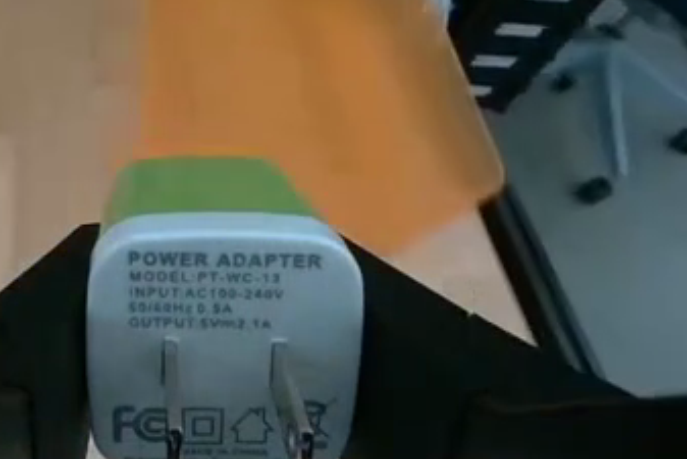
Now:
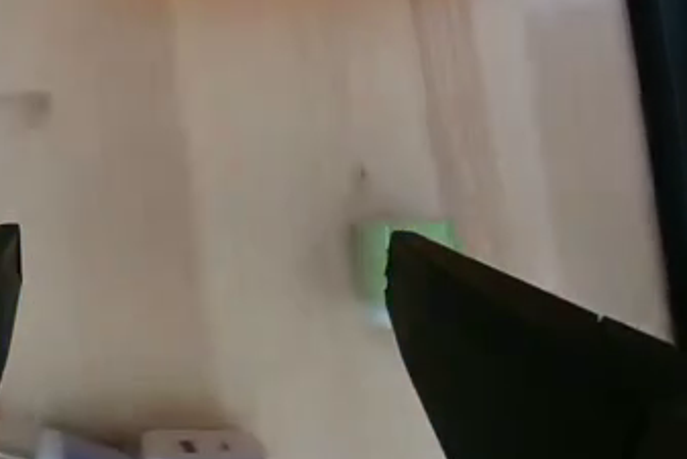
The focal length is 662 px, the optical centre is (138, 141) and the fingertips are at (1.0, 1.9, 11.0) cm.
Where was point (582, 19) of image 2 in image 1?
[481, 287]
